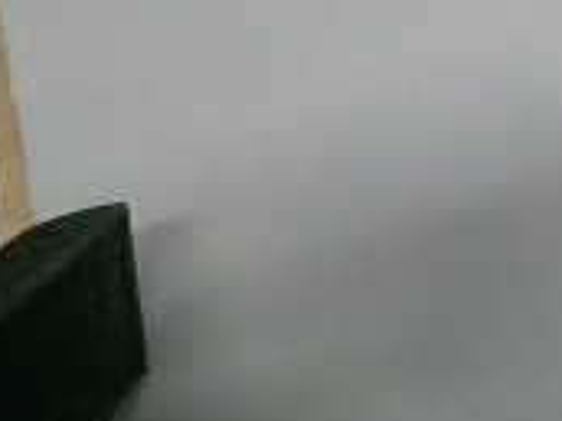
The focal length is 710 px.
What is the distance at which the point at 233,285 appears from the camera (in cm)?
10.8

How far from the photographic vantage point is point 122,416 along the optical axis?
9.3cm

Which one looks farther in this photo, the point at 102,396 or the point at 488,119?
the point at 488,119

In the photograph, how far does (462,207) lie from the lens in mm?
106

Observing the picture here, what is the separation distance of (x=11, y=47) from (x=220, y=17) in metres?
0.037

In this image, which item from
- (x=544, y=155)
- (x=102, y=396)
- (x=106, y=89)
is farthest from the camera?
(x=106, y=89)

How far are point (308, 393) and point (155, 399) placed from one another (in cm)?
2.0

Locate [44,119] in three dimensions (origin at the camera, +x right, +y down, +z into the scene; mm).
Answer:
(-38, -15, 127)

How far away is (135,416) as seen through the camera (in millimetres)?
94

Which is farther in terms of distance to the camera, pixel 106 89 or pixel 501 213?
pixel 106 89

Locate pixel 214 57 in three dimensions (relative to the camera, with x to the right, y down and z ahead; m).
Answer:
(-0.011, -0.027, 0.126)

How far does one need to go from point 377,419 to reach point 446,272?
23 millimetres

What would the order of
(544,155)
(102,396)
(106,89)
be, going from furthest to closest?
(106,89) → (544,155) → (102,396)

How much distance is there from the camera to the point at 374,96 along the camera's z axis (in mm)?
117

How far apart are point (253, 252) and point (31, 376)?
4.2cm

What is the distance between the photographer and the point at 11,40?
0.444 ft

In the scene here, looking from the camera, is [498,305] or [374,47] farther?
[374,47]

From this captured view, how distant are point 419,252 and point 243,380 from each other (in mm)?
31

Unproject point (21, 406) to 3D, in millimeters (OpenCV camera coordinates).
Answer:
(-23, 18, 71)

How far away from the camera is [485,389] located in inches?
3.69

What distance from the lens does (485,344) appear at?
9.6 centimetres

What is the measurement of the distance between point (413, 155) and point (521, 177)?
0.017 m

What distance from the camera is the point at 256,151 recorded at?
0.116 m
